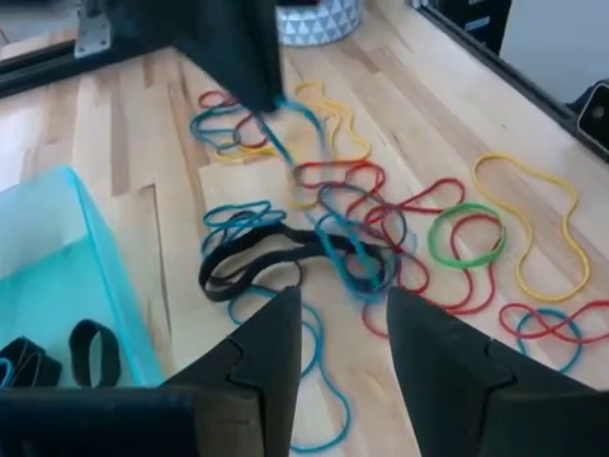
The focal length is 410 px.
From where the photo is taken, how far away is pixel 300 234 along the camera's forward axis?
31.5 cm

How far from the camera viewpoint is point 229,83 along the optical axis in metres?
0.18

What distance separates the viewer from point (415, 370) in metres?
0.08

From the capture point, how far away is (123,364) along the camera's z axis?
281 millimetres

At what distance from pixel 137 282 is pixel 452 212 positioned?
0.25 metres

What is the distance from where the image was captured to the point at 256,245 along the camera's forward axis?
327mm

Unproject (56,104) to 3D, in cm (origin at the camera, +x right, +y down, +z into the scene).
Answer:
(-31.7, -15.8, 52.4)

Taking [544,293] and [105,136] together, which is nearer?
[544,293]

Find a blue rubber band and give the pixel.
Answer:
(303, 140)

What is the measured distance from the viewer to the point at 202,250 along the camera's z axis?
1.096 ft

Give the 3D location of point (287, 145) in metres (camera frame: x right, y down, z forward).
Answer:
(-0.017, -0.080, 0.399)

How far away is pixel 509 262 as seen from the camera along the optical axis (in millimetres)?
283

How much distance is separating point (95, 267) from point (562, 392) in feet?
1.16

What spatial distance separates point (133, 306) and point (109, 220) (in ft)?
0.36

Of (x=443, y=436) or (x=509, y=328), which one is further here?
(x=509, y=328)

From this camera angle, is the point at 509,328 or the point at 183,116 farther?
the point at 183,116

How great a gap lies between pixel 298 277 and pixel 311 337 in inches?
1.90

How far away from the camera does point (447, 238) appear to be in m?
0.30
